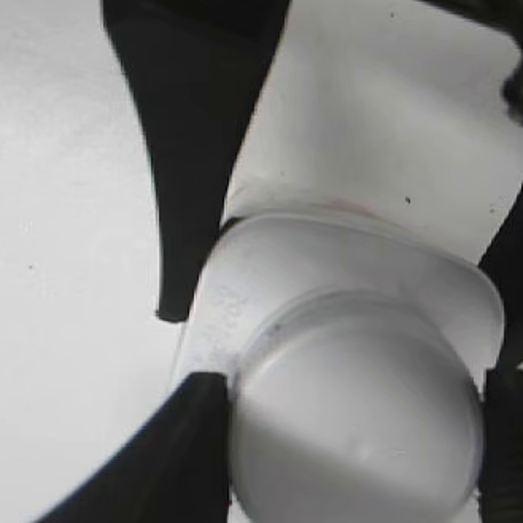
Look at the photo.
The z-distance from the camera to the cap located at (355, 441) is 12 centimetres.
